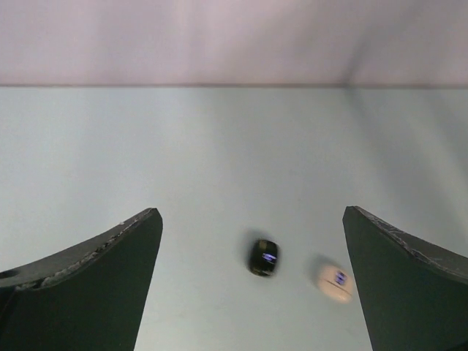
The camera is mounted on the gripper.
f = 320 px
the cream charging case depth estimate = 48 centimetres
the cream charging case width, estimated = 6 centimetres
